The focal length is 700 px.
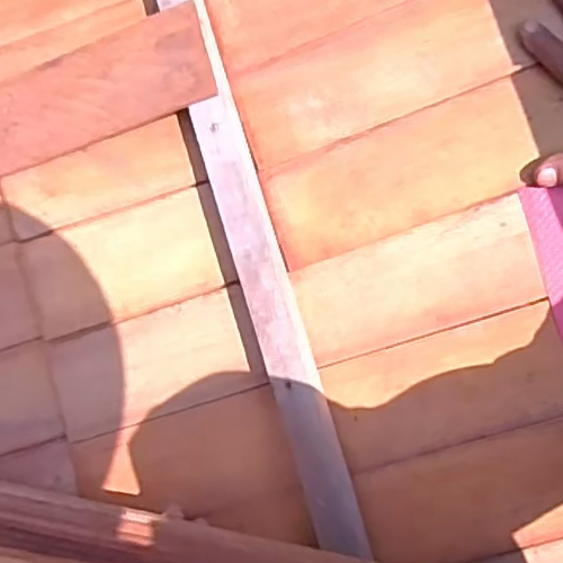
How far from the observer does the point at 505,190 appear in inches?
19.95

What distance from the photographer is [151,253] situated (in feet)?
1.89

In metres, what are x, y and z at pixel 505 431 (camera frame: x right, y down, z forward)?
(0.162, 0.109, 0.491)

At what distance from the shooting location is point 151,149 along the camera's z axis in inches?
22.57

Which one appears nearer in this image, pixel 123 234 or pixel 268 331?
pixel 268 331

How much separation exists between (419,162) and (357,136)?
0.169 ft

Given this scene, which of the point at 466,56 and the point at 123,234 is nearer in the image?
the point at 466,56

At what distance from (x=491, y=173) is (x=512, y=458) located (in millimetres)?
210

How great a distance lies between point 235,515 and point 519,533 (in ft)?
0.70

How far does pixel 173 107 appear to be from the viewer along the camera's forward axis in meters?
0.55

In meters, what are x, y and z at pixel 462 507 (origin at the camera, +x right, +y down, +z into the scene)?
(0.131, 0.164, 0.492)

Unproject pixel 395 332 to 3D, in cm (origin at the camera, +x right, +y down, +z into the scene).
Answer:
(8.6, 3.9, 51.8)

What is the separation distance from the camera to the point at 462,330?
50.9 centimetres

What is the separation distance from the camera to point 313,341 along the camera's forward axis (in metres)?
0.53

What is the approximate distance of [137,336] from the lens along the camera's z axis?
57.0cm

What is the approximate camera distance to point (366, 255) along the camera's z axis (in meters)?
0.53

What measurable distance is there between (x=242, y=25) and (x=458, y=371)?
1.044ft

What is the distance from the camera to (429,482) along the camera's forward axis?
502 millimetres

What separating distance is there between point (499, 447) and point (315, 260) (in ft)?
0.64

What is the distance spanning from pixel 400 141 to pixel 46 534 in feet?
1.26

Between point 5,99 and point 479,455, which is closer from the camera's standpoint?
point 479,455
